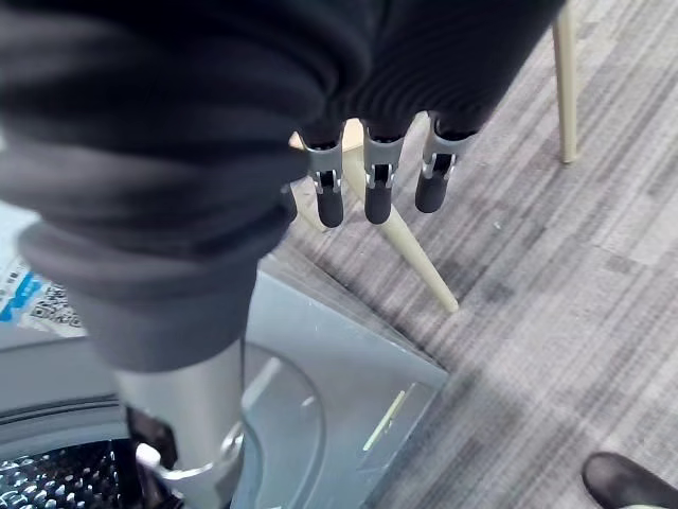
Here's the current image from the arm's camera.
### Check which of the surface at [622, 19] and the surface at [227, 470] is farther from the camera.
surface at [622, 19]

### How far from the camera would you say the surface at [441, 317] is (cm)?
62.5

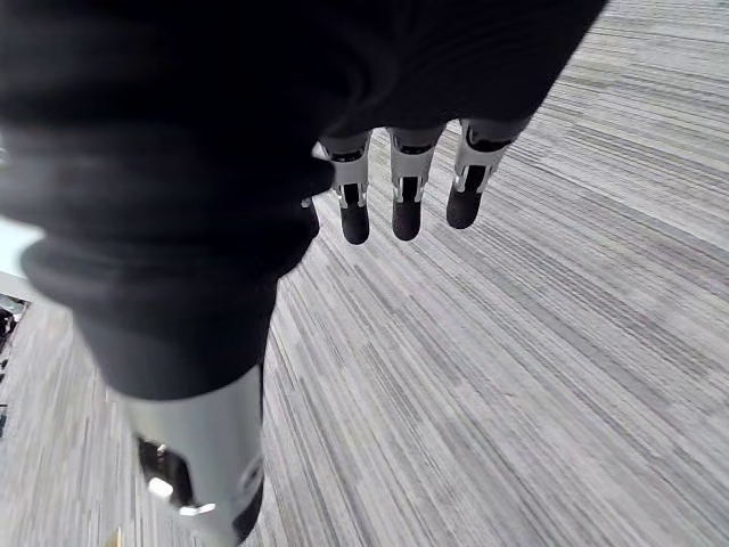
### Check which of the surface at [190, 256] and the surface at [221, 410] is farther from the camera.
surface at [221, 410]

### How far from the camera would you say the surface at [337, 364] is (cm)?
73.9

